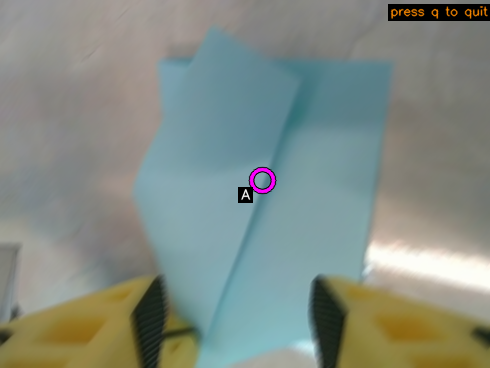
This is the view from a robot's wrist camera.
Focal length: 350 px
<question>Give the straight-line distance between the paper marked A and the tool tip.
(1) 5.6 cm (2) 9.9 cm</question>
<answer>(1)</answer>
